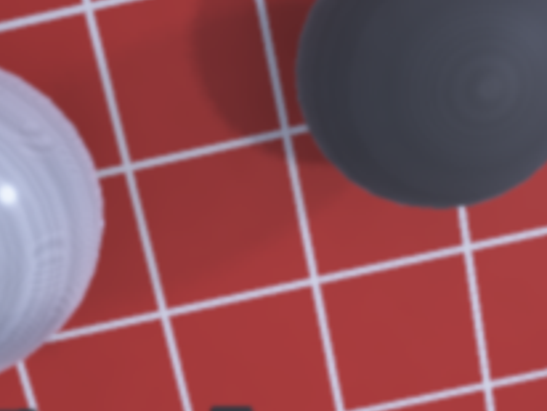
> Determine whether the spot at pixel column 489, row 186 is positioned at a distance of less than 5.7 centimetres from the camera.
No
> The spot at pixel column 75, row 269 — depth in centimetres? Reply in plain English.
From the viewpoint of this photo, the spot at pixel column 75, row 269 is 13.5 centimetres away.
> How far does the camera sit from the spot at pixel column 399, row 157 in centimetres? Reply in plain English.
The distance from the camera to the spot at pixel column 399, row 157 comes out to 13.5 centimetres.
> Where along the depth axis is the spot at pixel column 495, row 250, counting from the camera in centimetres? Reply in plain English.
The range from the camera to the spot at pixel column 495, row 250 is 18.8 centimetres.
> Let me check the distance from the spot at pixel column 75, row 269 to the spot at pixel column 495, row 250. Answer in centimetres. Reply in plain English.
Measured point to point, the spot at pixel column 75, row 269 and the spot at pixel column 495, row 250 are 9.5 centimetres apart.
